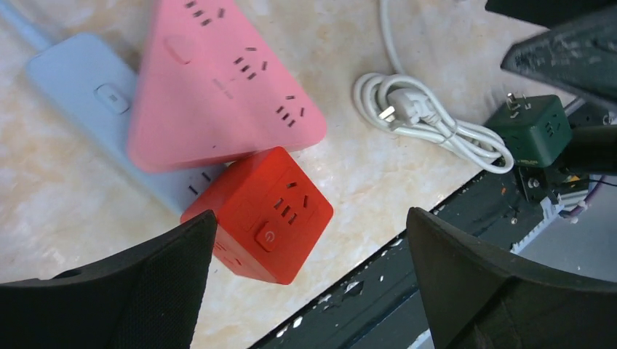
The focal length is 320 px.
> At a constant speed, which of the dark green cube adapter or the pink triangular power strip would the camera reach later if heading straight for it?
the dark green cube adapter
> Is it wrong to say that the pink triangular power strip sits right of the dark green cube adapter from the camera's point of view?
yes
> Reading the picture downward from its upper edge, which comes last, the red plastic cube socket or the dark green cube adapter?
the red plastic cube socket
> Is the pixel column number of the dark green cube adapter lower than that of the image's centre column?
no
> After a quarter turn clockwise of the image, which of the red plastic cube socket or the dark green cube adapter lies closer to the right edge?
the dark green cube adapter
